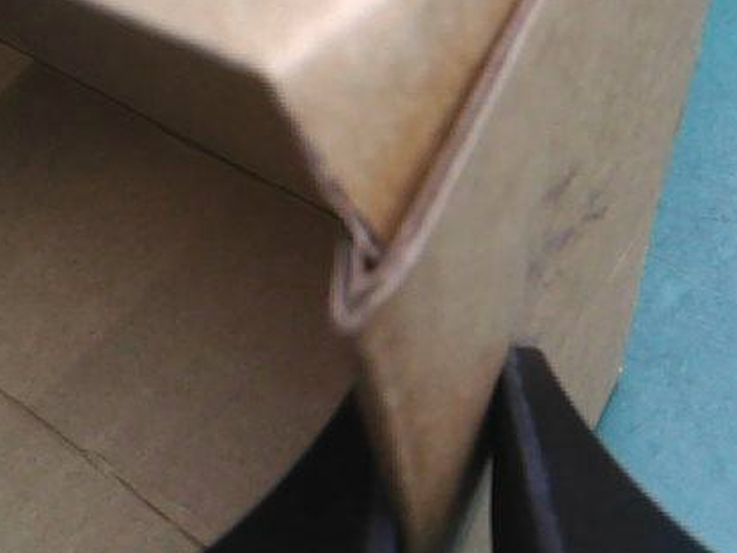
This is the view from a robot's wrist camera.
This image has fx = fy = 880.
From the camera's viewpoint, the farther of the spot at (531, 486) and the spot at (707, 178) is the spot at (707, 178).
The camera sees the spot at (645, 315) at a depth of 25.8 cm.
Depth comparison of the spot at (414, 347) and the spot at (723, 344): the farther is the spot at (723, 344).
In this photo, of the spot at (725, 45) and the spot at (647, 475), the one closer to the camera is the spot at (647, 475).
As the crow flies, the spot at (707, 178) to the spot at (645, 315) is 5.1 cm.
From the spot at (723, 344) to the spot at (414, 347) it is 19.3 cm.
